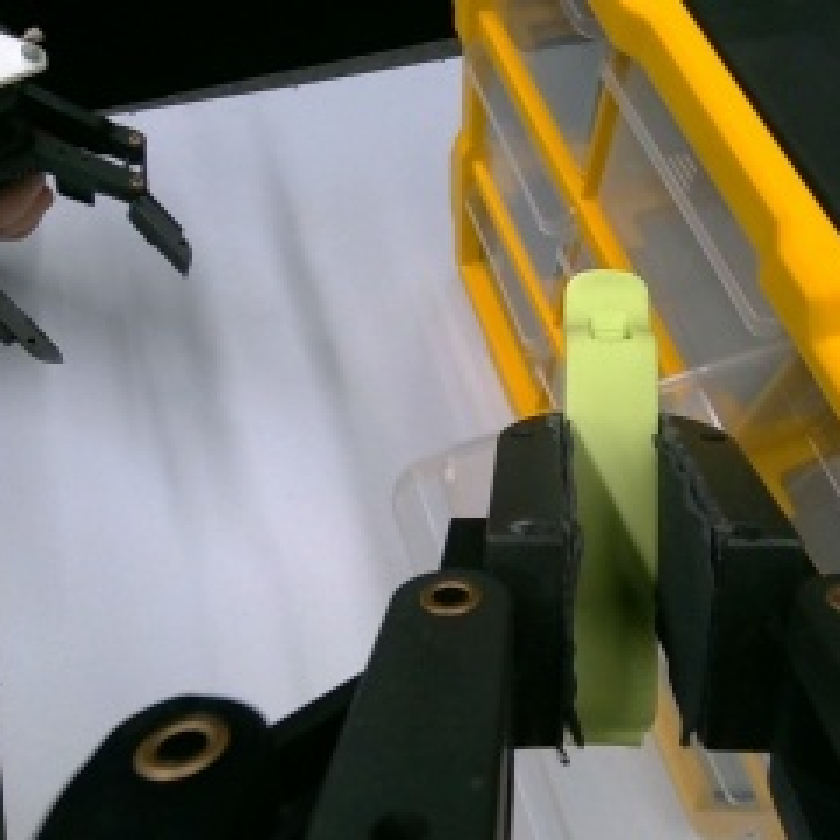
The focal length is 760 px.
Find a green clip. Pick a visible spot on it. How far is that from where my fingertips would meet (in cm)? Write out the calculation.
Where the fingertips would meet: at (595, 463), depth ≈ 11.2 cm
Green clip: at (607, 509), depth ≈ 8.7 cm
Ahead = object depth − fingertip depth = 8.7 − 11.2 = -2.5 cm
Right of the fingertips ≈ -0.1 cm
Down from the fingertips ≈ 0.4 cm
Distance = √(ahead² + right² + down²) = √((-2.5)² + (-0.1)² + 0.4²) = 2.5 cm
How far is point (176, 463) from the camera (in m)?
0.472
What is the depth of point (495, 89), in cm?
36.1
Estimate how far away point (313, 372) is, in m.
0.508
